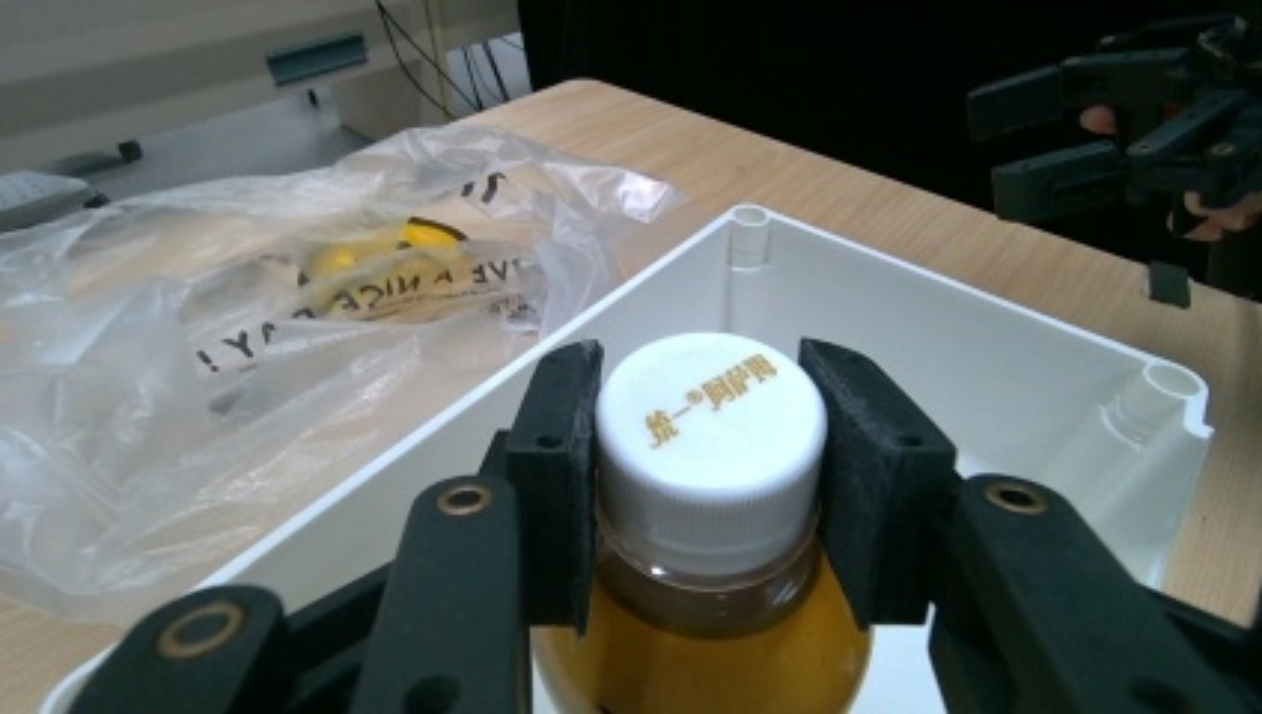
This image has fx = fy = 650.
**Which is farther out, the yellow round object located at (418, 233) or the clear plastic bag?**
yellow round object

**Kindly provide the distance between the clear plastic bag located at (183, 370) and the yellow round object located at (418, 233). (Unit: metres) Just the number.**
0.142

